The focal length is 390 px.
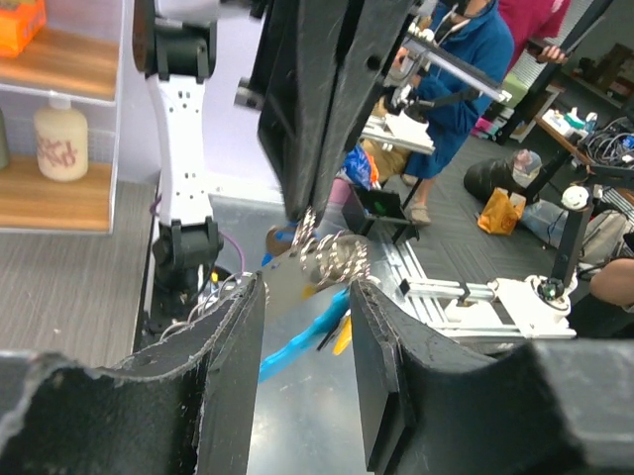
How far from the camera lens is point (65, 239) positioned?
0.625m

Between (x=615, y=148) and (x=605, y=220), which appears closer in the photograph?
(x=615, y=148)

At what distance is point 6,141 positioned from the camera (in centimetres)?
65.4

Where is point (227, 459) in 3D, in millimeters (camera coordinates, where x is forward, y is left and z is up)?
(85, 20, -48)

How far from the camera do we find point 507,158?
318.5 centimetres

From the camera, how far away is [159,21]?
0.458 meters

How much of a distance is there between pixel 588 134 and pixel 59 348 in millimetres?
3013

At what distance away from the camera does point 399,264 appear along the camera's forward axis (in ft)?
2.962

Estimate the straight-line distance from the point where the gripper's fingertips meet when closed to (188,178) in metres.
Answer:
0.422

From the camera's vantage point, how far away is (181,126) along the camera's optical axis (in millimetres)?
502

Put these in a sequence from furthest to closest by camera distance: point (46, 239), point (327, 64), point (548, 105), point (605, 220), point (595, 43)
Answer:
point (595, 43) > point (548, 105) > point (605, 220) > point (46, 239) > point (327, 64)

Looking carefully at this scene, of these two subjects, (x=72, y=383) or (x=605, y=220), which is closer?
(x=72, y=383)

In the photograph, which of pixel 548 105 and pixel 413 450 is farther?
pixel 548 105

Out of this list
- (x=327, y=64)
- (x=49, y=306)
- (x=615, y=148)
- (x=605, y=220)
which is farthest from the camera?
(x=605, y=220)

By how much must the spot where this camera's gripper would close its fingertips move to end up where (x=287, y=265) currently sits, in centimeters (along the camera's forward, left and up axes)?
(2.0, 1.0, 0.7)

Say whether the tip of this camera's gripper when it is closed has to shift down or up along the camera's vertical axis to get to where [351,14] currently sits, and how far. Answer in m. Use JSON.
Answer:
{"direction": "up", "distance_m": 0.120}

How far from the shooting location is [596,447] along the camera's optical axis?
30mm

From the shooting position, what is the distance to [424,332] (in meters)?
0.090

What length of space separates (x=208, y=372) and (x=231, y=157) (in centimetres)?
82.0

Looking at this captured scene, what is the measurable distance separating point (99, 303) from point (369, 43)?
55.6 cm

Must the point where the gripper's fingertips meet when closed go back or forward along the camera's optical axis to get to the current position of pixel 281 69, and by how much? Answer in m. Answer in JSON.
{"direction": "forward", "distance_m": 0.047}

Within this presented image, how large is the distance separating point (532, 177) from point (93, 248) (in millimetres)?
3186

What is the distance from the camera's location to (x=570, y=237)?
0.750 m

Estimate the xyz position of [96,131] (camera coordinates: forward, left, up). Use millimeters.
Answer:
(718, 413, 203)

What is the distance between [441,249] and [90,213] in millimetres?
2274

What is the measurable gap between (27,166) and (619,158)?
285.6 centimetres

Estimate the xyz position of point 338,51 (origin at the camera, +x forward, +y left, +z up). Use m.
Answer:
(0.177, -0.009, 0.086)
